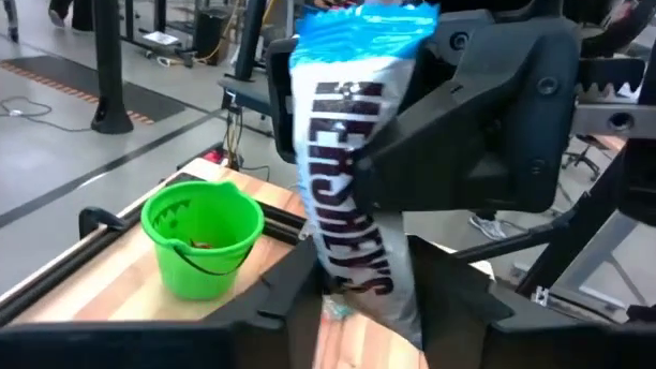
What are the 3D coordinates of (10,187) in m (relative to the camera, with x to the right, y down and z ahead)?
(-1.627, 0.014, 1.786)

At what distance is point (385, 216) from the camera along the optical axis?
0.08 metres

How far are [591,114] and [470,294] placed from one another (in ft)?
0.25

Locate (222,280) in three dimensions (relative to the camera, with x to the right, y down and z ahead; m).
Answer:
(-0.153, 0.140, 0.504)

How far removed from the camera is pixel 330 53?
2.96 inches

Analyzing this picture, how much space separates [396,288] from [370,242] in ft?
0.05

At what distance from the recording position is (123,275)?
53.4 cm

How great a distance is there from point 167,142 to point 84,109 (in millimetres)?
684

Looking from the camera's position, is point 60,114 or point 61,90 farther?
point 61,90

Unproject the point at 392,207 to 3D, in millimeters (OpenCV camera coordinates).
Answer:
(15, 5, 80)

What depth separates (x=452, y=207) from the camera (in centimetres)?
9.7

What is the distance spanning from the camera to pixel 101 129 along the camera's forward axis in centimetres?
242.8

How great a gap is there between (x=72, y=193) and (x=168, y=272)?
179.2 centimetres

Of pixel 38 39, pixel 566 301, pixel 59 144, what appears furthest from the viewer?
pixel 38 39

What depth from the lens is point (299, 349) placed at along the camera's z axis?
6.5 cm

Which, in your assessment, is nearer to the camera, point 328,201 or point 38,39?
point 328,201

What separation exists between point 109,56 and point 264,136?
1.23 m

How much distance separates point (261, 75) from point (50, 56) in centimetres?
324.2

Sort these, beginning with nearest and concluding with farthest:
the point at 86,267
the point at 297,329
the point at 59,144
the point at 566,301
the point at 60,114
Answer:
1. the point at 297,329
2. the point at 86,267
3. the point at 566,301
4. the point at 59,144
5. the point at 60,114

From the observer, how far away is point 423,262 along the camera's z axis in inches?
3.41

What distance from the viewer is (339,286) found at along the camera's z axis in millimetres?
91

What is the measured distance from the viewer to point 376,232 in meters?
0.08

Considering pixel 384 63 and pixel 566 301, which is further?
pixel 566 301
